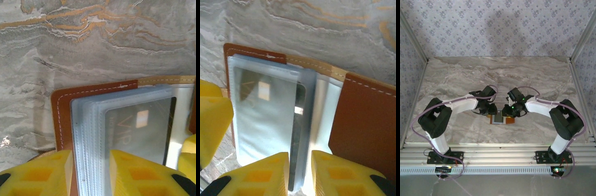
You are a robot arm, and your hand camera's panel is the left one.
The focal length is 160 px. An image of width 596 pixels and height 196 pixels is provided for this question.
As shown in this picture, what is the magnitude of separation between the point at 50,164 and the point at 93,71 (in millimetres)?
57

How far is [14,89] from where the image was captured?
0.08 metres

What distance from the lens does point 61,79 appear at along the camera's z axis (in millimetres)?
92

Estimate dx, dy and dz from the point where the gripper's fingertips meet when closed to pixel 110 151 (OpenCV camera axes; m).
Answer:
(0.011, -0.007, -0.006)

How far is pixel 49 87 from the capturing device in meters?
0.09

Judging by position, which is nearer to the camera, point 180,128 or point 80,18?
point 80,18

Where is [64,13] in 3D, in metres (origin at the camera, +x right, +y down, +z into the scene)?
(-0.017, -0.044, 0.082)

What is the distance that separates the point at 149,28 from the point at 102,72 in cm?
4.2

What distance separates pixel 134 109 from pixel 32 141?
0.217 feet

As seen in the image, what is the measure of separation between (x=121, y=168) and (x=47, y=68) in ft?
0.21

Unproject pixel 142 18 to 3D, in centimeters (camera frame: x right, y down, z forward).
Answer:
(2.7, -4.9, 9.9)

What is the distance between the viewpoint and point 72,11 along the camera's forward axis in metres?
0.08

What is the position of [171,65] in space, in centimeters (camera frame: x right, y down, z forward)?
(5.4, -2.4, 11.9)

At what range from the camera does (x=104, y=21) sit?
9.2 centimetres

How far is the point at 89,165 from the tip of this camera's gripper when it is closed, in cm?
1.1

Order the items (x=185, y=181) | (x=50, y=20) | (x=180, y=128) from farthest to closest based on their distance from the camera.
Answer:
(x=180, y=128) > (x=50, y=20) > (x=185, y=181)

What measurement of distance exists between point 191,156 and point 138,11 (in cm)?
9.6

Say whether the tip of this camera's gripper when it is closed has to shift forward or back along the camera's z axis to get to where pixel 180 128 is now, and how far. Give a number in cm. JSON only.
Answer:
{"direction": "forward", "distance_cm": 3.0}

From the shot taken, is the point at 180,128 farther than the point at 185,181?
Yes

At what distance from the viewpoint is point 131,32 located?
100mm

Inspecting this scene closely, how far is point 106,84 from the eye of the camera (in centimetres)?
9.8

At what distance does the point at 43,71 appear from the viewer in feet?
0.29

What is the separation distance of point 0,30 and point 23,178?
0.07 meters

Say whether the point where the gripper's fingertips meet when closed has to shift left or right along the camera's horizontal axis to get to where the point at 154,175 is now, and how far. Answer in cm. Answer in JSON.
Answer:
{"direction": "right", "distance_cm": 2.7}

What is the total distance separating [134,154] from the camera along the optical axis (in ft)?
0.35

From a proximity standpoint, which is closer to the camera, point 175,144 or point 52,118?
point 52,118

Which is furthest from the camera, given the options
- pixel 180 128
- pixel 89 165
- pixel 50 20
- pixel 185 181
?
pixel 180 128
